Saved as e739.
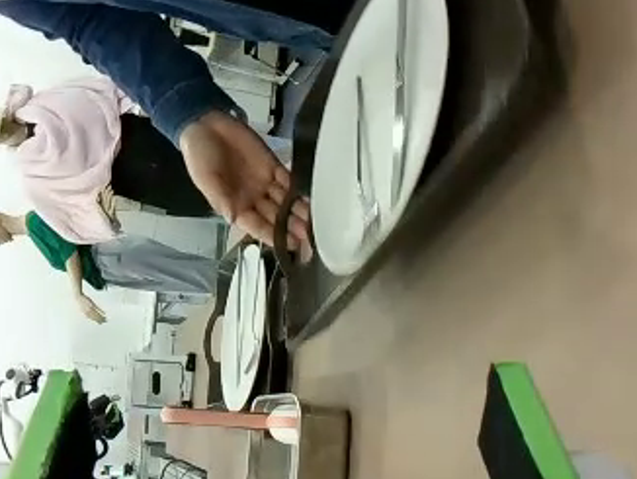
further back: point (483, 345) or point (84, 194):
point (84, 194)
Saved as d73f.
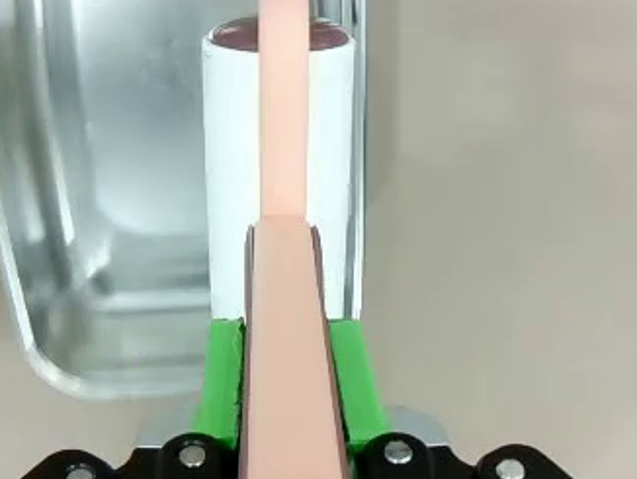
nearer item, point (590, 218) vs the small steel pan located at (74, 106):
the small steel pan located at (74, 106)
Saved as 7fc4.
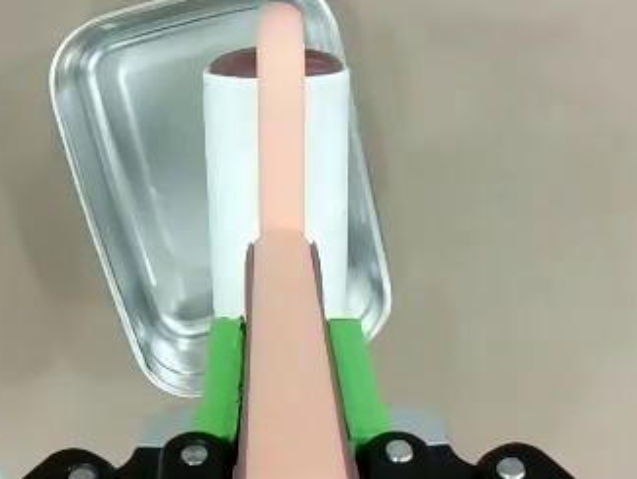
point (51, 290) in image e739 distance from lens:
4.34m
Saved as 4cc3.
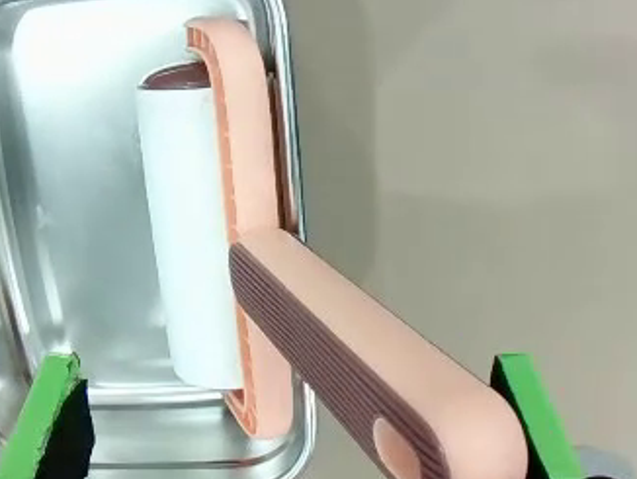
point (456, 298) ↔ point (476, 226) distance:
0.03m
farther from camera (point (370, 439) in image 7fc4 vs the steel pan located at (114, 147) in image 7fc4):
the steel pan located at (114, 147) in image 7fc4
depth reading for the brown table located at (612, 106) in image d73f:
0.30m
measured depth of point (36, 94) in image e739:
2.19m
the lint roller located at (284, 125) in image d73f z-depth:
0.16m
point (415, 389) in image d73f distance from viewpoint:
0.35m
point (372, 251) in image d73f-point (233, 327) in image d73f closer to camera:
point (233, 327) in image d73f
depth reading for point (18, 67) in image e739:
4.71m
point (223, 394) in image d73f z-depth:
0.13m
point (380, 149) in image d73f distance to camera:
0.30m
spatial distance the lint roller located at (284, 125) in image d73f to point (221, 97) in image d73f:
0.03m
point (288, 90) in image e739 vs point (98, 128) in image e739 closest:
point (98, 128) in image e739
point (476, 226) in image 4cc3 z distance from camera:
0.26m
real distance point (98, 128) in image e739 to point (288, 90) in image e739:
2.11m
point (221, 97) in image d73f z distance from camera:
0.18m
